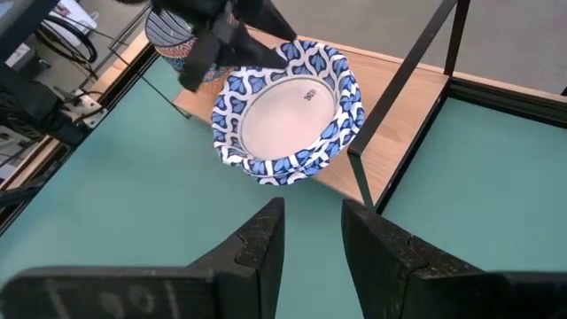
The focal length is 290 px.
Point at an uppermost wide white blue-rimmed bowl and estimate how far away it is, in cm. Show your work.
Pixel: (317, 62)
Endpoints: (218, 152), (354, 78)
Apparent span = √((354 - 218)² + (152 - 78)²) = 155 px
Actual span ≈ 16.9 cm
Distance = focal length × actual span / apparent span = 290 × 16.9 / 155 = 31.6 cm
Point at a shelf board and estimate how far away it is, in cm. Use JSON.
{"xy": [373, 66], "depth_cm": 41.1}
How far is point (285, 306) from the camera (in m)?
0.353
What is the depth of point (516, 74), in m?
1.224
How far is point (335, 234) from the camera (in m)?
0.373
